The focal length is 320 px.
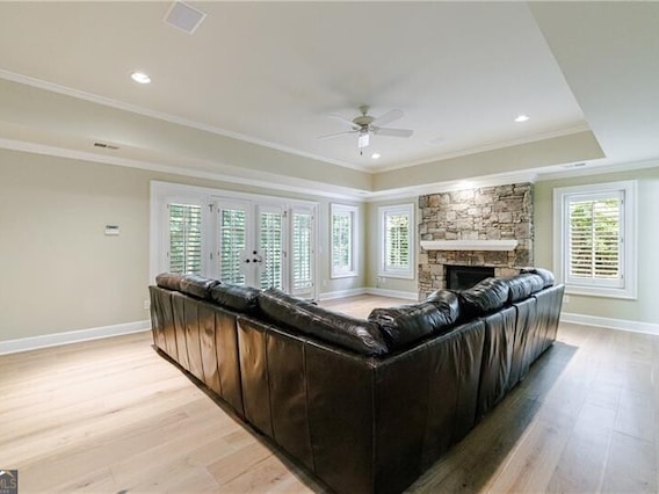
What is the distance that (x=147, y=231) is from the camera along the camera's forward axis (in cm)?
463

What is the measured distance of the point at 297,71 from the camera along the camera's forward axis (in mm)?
3079

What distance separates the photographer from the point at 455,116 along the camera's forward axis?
4279 millimetres

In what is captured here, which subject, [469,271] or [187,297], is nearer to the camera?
[187,297]

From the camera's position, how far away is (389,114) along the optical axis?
3528 mm

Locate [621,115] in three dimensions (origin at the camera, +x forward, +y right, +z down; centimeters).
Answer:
(313, 272, -123)

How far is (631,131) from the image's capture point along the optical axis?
355 centimetres

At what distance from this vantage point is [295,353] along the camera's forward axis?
66.5 inches

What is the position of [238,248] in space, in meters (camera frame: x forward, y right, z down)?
(5.72, -1.64, 0.03)

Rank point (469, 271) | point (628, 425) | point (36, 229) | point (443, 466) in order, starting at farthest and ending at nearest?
point (469, 271) → point (36, 229) → point (628, 425) → point (443, 466)

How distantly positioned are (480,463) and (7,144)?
5.39 meters

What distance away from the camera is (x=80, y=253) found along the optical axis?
13.4ft

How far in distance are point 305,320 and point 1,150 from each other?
4.25 meters

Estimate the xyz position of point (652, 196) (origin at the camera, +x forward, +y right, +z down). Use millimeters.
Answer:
(4753, 4552, -713)

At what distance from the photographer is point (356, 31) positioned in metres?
2.52

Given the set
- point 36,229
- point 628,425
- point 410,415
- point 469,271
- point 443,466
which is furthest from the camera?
point 469,271

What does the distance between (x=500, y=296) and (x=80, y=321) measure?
190 inches

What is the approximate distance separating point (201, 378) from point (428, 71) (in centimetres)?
352

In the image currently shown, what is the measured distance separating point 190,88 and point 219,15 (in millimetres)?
1295

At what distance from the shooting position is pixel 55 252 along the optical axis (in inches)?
153

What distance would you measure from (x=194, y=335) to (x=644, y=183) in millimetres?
6261

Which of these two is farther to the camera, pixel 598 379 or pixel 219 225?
pixel 219 225

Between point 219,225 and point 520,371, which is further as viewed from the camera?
point 219,225
